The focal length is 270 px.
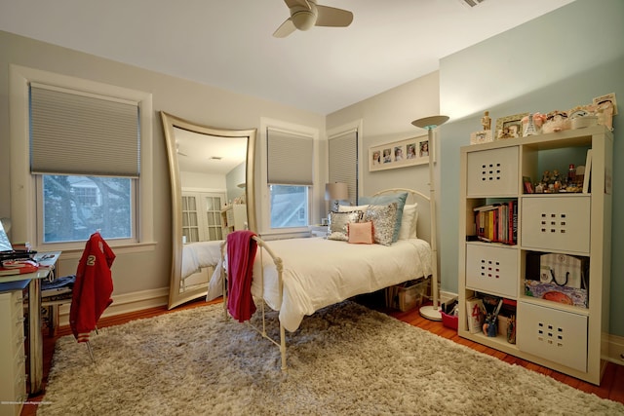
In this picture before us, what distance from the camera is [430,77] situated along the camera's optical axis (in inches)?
119

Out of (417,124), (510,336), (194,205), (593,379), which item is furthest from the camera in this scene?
(194,205)

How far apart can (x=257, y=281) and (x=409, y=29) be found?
95.8 inches

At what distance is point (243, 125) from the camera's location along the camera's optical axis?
363cm

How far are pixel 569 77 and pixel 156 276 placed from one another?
4.18 meters

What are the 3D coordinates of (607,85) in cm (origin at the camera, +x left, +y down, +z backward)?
(-208, -86, -188)

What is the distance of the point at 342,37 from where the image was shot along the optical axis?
2387 mm

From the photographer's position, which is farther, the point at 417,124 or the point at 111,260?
the point at 417,124

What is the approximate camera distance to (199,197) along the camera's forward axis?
321 centimetres

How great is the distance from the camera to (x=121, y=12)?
6.76 feet

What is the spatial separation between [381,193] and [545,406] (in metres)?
2.48

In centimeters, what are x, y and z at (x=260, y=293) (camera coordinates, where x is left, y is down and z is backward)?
(37, 63, -195)

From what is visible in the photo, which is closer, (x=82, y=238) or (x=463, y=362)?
(x=463, y=362)

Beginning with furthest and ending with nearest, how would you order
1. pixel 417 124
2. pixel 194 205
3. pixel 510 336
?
1. pixel 194 205
2. pixel 417 124
3. pixel 510 336

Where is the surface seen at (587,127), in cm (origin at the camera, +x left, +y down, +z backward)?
(-173, -51, -168)

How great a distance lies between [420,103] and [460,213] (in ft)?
5.08

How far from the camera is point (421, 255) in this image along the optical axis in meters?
2.69

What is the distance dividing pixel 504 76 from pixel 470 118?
1.35ft

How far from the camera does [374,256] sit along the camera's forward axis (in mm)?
2311

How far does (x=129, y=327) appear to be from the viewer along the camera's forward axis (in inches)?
93.5

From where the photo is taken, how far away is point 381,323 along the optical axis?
240 cm

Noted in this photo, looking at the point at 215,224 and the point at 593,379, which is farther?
the point at 215,224

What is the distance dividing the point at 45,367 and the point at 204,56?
9.35ft
